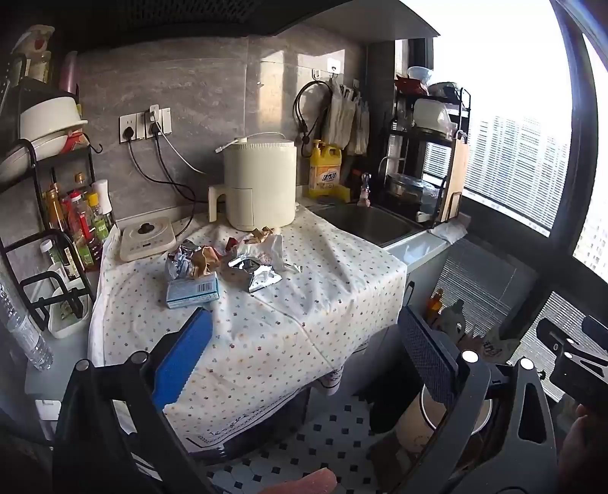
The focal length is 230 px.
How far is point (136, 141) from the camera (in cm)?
54.1
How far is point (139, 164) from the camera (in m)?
0.581
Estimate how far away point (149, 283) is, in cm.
43.4
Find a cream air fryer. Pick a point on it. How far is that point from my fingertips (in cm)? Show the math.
Where the fingertips would meet: pixel (303, 304), depth ≈ 13.1 cm
Cream air fryer: pixel (258, 187), depth ≈ 60.4 cm
Ahead = object depth - fingertip depth = 60.4 - 13.1 = 47.3 cm
Right of the fingertips ≈ -11.9 cm
Down from the fingertips ≈ -18.3 cm
Total distance = sqrt(ahead^2 + right^2 + down^2) = sqrt(47.3^2 + (-11.9)^2 + (-18.3)^2) = 52.1 cm
